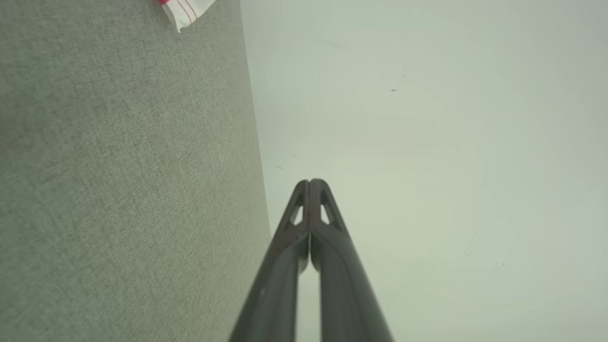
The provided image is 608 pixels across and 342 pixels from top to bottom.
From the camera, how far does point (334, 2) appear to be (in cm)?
43.2

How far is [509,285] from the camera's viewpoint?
1.735ft

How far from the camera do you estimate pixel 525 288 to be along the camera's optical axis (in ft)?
1.740

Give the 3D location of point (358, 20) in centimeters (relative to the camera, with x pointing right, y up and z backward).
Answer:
(8.5, 23.2, -43.3)

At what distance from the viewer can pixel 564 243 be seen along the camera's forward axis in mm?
505

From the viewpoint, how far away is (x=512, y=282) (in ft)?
1.729

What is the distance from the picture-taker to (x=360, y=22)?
43.2 cm

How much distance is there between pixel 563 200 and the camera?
1.585 ft

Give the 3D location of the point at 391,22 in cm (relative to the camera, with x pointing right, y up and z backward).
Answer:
(13.3, 22.5, -42.3)

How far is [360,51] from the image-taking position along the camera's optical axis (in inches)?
17.46

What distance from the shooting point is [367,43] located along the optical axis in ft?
1.438
